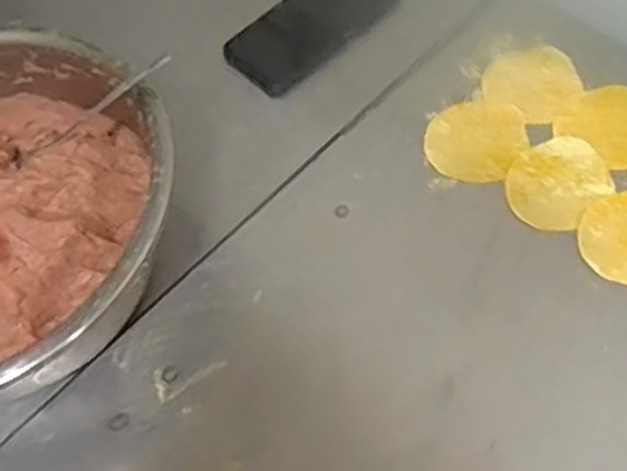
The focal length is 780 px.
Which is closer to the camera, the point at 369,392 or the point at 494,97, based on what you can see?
the point at 369,392

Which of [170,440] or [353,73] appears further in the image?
[353,73]

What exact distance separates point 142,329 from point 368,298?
0.166 meters

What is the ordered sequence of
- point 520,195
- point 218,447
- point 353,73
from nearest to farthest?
point 218,447 → point 520,195 → point 353,73

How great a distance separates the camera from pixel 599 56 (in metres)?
0.653

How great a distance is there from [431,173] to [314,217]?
10.0 cm

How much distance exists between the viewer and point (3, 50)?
0.592 metres

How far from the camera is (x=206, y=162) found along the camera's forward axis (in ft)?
2.124

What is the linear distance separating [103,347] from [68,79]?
0.215 meters

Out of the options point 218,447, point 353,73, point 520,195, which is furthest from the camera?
point 353,73

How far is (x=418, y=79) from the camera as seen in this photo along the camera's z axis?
2.166 feet

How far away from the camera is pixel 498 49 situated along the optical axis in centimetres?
66.0

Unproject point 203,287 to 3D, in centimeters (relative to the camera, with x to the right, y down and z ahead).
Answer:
(-8.2, 3.8, 58.9)

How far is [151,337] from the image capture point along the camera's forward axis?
1.875 ft

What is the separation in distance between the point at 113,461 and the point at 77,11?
0.692 m

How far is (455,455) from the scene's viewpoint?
0.518m

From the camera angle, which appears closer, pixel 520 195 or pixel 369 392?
pixel 369 392

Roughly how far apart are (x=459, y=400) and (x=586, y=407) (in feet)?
0.276

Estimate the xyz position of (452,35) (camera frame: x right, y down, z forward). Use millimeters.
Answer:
(123, -177, 674)

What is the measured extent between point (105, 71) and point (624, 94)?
419 mm

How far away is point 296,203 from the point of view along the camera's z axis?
2.025 feet

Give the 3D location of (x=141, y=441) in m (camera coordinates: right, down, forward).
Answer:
(-0.116, 0.138, 0.540)

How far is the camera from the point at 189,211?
621 millimetres
